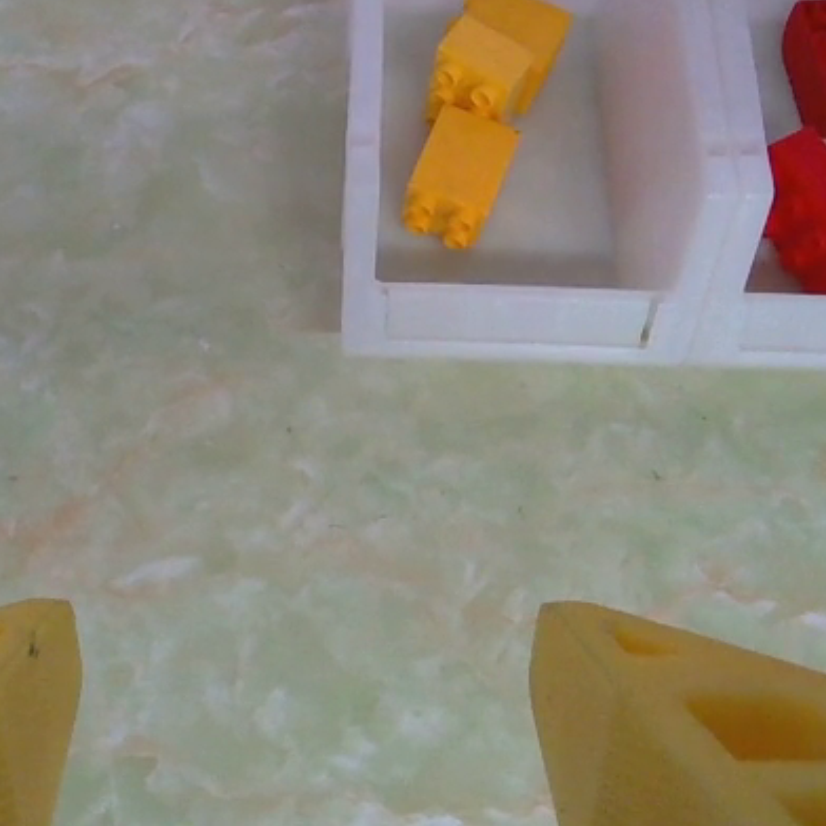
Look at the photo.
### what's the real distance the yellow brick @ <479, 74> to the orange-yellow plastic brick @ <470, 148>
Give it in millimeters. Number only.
27

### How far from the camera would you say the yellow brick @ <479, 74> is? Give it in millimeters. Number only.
304

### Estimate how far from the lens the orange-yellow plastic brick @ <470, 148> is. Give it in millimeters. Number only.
311

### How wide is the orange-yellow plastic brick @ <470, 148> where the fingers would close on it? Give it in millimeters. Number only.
31

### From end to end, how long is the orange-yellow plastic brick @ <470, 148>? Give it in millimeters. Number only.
46

